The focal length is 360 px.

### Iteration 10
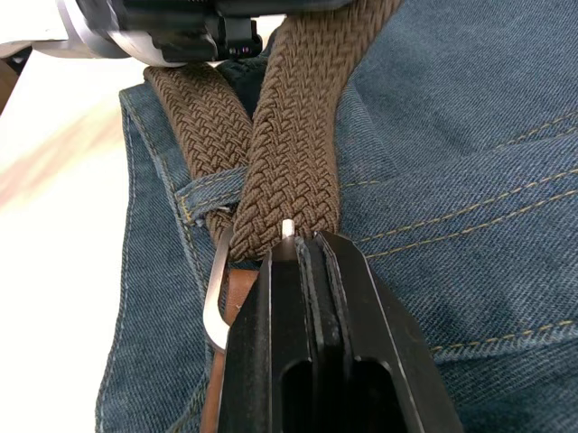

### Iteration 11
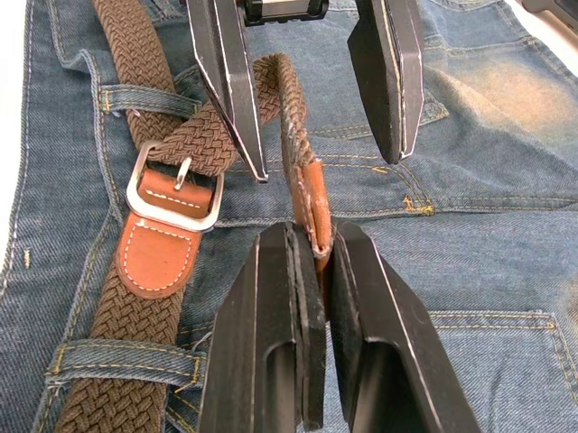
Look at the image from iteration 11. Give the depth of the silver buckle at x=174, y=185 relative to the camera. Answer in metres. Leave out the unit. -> 0.143
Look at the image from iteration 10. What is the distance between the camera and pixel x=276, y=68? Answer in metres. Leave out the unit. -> 0.121
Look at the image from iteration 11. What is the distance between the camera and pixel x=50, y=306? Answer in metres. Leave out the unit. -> 0.136
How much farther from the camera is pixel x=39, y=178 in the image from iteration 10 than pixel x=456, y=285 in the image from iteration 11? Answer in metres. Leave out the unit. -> 0.080
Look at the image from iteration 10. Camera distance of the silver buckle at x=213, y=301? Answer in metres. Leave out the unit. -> 0.091
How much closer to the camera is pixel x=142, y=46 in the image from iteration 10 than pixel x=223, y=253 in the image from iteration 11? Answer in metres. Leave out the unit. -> 0.022
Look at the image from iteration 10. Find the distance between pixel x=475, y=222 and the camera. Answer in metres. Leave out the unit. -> 0.097
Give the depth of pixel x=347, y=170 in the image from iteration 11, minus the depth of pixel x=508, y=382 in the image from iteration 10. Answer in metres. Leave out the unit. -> 0.141
